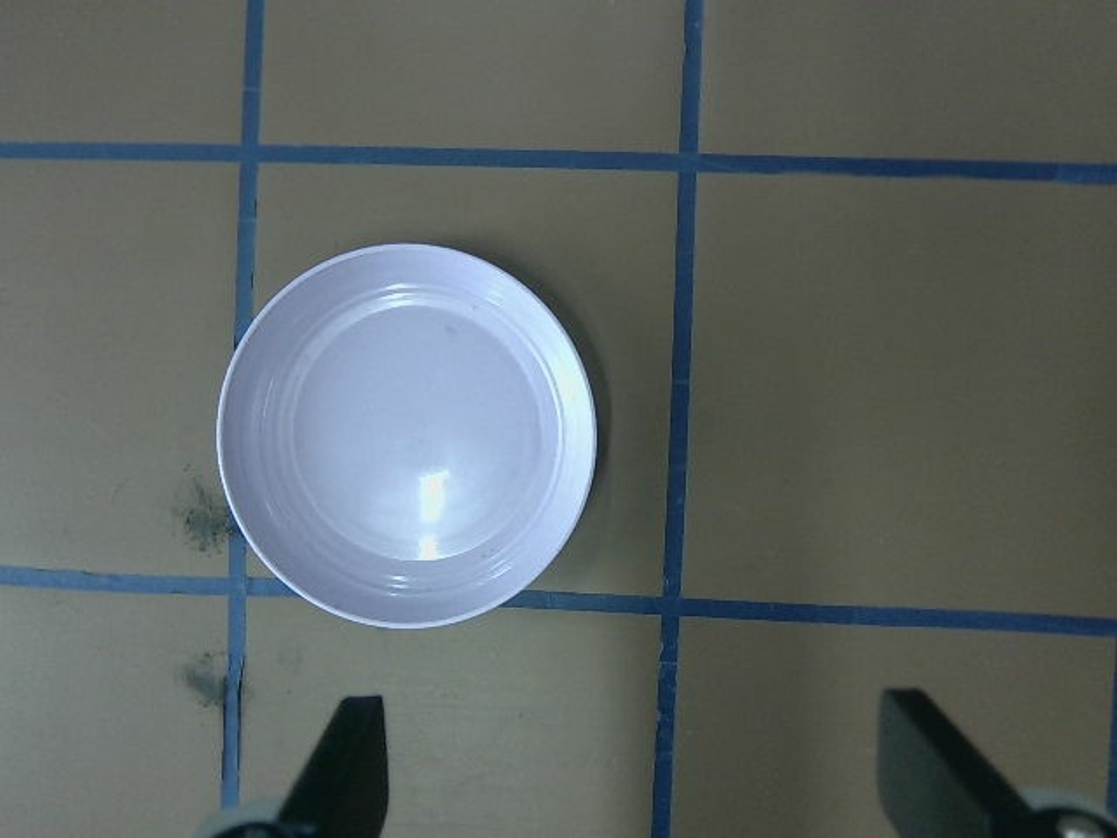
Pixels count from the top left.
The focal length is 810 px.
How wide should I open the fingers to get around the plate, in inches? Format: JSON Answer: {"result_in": 7.8}
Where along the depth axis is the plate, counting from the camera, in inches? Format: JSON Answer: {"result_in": 17.4}
